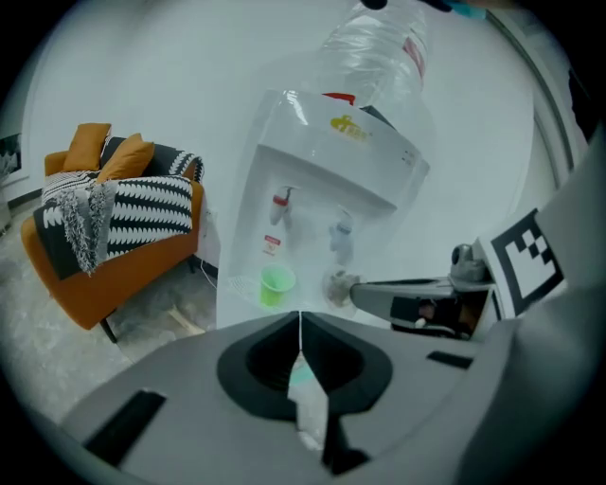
Prompt: Check if pixel (285, 172) is closer to camera than the green cup seen at (277, 283). (yes/no)
Response: yes

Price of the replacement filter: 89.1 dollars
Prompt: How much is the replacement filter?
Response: The replacement filter costs 89.1 dollars.

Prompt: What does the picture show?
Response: A wide-angle view past a gripper shows a white water dispenser with a clear bottle on top and a cup in it, with an orange armchair to the left.

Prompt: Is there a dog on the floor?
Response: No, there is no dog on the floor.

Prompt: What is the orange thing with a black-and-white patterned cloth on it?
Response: It is an upholstered seat, like an armchair or sofa.

